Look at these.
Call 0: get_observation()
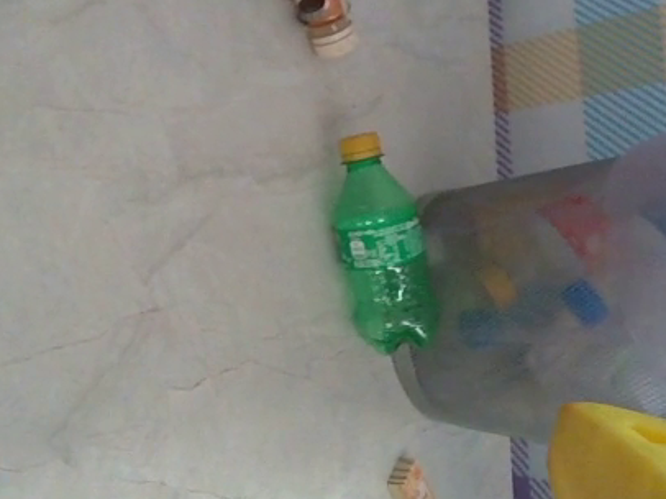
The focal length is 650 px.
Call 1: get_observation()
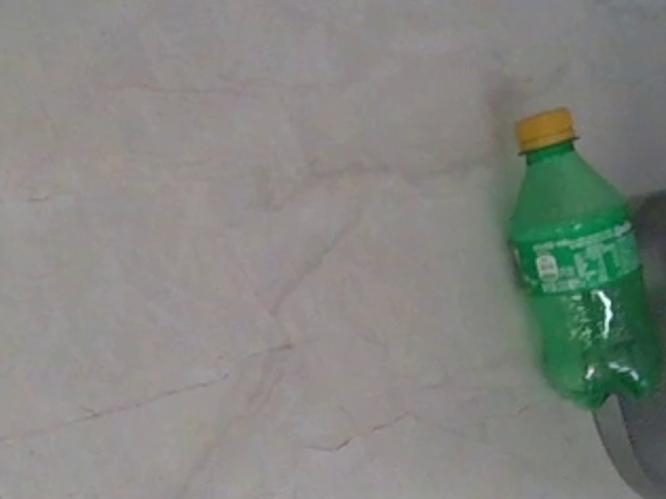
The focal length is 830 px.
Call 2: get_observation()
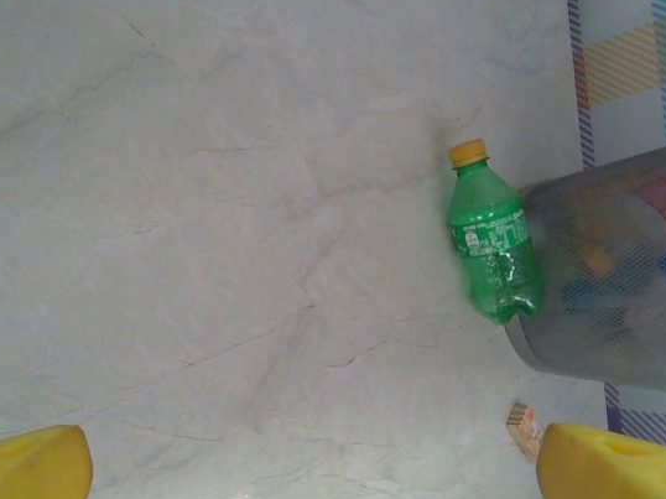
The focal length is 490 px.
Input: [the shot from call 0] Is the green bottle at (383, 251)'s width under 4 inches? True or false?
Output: true
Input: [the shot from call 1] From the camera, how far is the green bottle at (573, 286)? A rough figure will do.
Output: 17 inches
